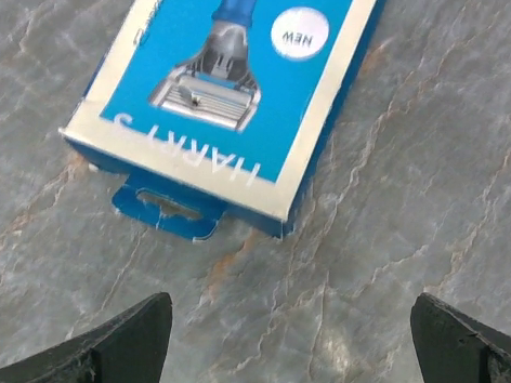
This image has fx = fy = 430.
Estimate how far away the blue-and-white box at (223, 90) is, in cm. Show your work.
Real size: about 11.1 cm
Opposite edges: (112, 45), (327, 134)
Size in the image = sqrt((327 - 112)^2 + (134 - 45)^2) = 233 px
Depth = focal length * real size / size in the image = 430 * 11.1 / 233 = 20.5 cm
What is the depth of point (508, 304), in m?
0.218
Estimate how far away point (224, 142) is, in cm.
19.6
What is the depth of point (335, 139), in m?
0.232
